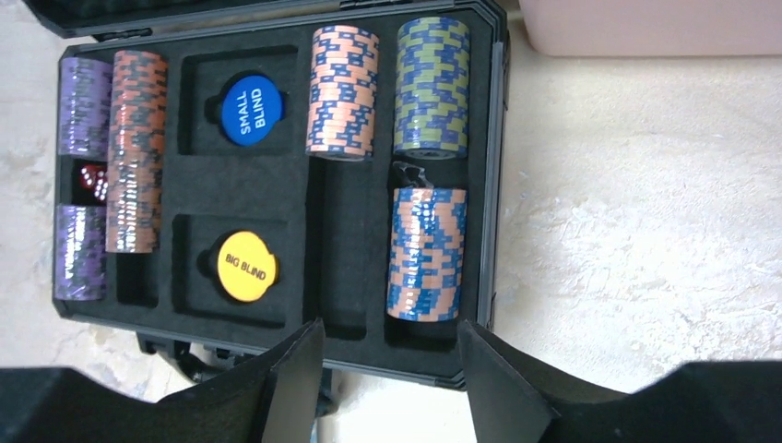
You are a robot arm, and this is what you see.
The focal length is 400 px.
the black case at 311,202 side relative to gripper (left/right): left
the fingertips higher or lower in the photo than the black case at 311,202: lower
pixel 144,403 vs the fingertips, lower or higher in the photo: lower
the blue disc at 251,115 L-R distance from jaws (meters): 0.096 left
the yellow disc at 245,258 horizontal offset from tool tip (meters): 0.101 left
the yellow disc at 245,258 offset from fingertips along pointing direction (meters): 0.106
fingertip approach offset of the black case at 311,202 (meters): 0.108
